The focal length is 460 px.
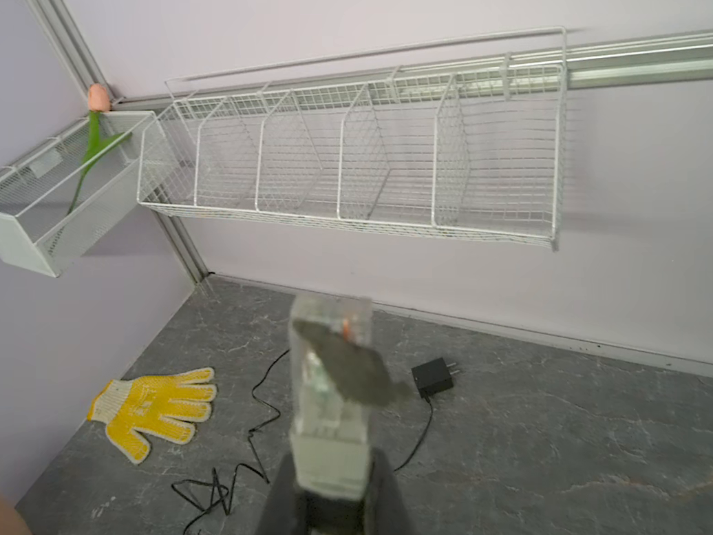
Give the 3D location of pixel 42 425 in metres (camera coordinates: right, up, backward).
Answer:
(-0.545, -0.252, -0.803)

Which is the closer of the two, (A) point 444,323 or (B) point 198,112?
(B) point 198,112

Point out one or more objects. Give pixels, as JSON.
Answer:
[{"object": "clear plug", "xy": [329, 368]}]

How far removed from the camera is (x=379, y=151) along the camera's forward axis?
627 mm

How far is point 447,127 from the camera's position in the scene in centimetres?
55.7

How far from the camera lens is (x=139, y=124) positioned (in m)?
0.679

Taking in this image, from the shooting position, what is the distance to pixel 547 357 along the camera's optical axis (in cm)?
68.8

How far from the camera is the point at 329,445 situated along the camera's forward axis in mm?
76

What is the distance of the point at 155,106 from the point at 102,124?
4.70 inches

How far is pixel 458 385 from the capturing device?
2.267 ft

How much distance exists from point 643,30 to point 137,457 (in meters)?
0.826

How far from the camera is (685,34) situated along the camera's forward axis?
16.13 inches

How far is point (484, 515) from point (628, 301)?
12.30 inches

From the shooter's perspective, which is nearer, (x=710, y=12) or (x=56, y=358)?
(x=710, y=12)

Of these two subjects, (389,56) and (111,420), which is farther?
(111,420)

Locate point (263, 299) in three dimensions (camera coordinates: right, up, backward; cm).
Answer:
(-18.3, -5.5, -91.3)

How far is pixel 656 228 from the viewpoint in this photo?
55.8 centimetres

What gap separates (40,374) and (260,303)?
38.9cm
